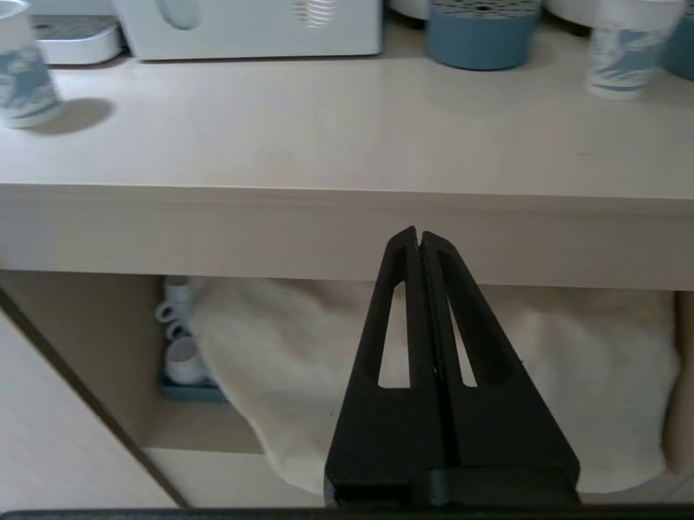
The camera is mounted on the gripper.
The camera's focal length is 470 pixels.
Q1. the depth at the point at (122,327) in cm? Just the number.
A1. 68.1

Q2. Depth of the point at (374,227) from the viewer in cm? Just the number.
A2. 36.8

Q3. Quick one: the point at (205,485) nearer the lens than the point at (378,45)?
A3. No

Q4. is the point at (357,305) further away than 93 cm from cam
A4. No

